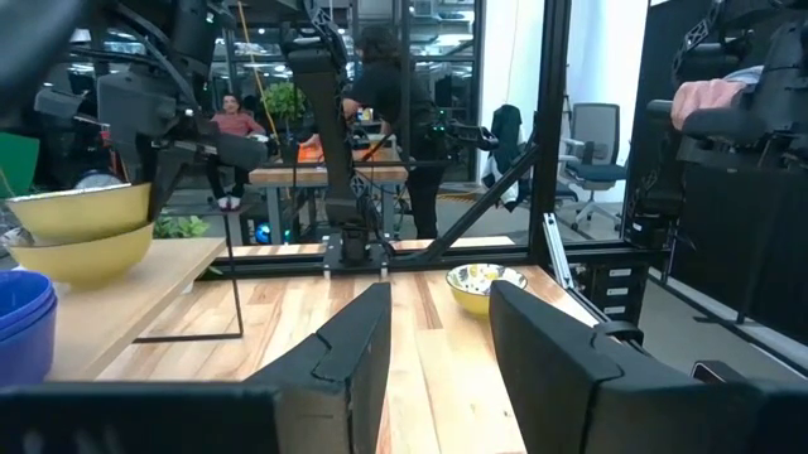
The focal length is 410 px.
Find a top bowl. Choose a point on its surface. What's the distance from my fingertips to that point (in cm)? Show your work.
Where the fingertips would meet: pixel (444, 302), depth: about 11.0 cm
Top bowl: pixel (80, 215), depth: about 34.7 cm
Forward = object depth - fingertip depth = 34.7 - 11.0 = 23.7 cm
Right of the fingertips: about -29.0 cm
Down from the fingertips: about -3.3 cm
Total distance = sqrt(forward^2 + right^2 + down^2) = sqrt(23.7^2 + (-29.0)^2 + (-3.3)^2) = 37.6 cm
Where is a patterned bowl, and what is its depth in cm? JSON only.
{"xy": [470, 279], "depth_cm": 68.9}
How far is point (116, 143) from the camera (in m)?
0.356
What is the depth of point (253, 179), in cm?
207.5
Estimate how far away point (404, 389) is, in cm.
48.2
